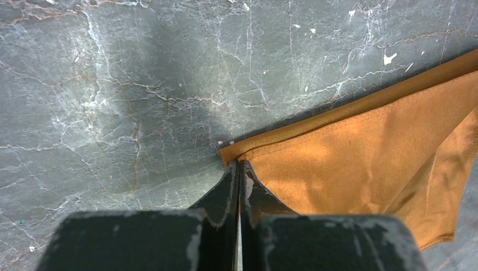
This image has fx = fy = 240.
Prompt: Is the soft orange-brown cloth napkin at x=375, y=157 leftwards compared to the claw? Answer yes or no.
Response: no

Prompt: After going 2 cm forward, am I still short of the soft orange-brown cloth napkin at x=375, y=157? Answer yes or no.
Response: yes

